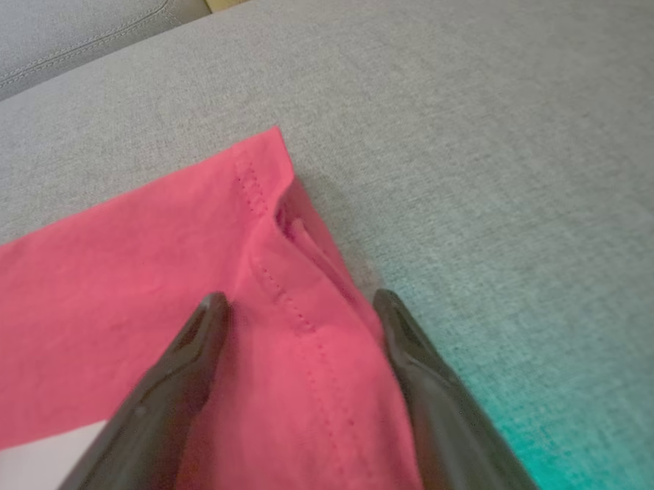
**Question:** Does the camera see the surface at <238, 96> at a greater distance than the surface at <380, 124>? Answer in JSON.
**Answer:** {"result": true}

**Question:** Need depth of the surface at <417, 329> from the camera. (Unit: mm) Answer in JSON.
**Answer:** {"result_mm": 86}

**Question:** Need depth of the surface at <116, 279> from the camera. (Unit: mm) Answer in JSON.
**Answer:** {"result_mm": 108}

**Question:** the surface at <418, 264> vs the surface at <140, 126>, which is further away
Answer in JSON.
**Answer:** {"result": "surface at <140, 126>"}

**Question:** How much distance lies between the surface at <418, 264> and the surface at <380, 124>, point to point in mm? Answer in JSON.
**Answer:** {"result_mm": 63}

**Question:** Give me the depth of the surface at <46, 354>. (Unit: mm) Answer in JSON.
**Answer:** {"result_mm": 97}

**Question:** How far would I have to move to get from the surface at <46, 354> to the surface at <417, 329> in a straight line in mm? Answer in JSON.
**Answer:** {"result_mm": 106}

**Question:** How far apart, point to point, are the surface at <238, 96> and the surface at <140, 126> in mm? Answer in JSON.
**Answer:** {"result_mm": 47}

